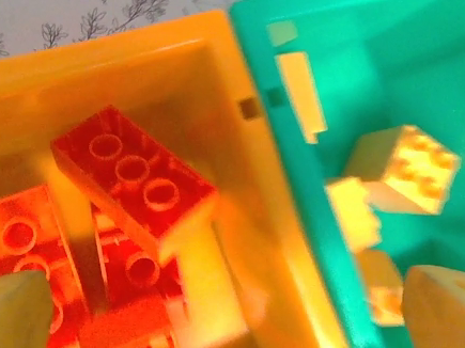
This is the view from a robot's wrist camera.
[request] Would it be a mistake to describe the red-orange lego at <156, 199> as being to the right of the yellow brick at <405, 169> in this photo?
A: yes
B: no
[reply] A
[request] Which direction should the red-orange lego at <156, 199> be nudged, right or left, to bring it sideways toward the yellow brick at <405, 169> in the picture?
A: left
B: right
[reply] B
